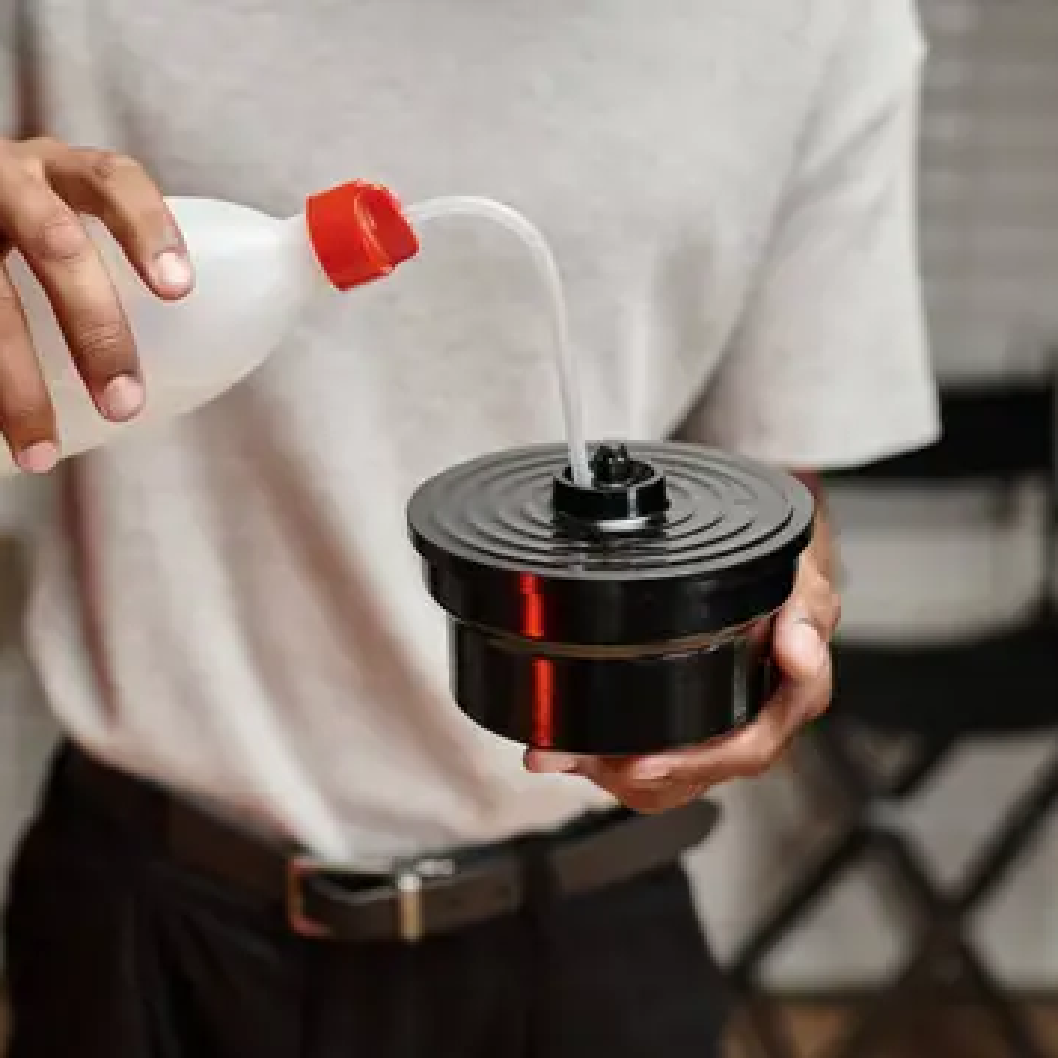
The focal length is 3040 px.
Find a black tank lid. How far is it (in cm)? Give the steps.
Location: (610, 542)
Endpoints: (414, 542), (809, 539)
Apparent size = sqrt((809 - 414)**2 + (542 - 539)**2) = 395 px
Actual size ~ 13.9 cm
Distance = focal length * actual size / apparent size = 3040 * 13.9 / 395 = 107.0 cm
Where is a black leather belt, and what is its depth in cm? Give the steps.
Location: (399, 881)
Endpoints: (72, 792), (702, 839)
Apparent size = sqrt((702 - 72)**2 + (839 - 792)**2) = 632 px
Actual size ~ 28.2 cm
Distance = focal length * actual size / apparent size = 3040 * 28.2 / 632 = 135.6 cm
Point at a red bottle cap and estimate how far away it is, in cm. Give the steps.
Location: (358, 233)
Endpoints: (307, 200), (402, 263)
Apparent size = sqrt((402 - 307)**2 + (263 - 200)**2) = 114 px
Actual size ~ 4.0 cm
Distance = focal length * actual size / apparent size = 3040 * 4.0 / 114 = 106.7 cm
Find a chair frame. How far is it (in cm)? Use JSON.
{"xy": [896, 789], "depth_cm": 264.4}
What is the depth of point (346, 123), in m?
1.291
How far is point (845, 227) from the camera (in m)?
1.350
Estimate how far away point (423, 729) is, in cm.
134.8
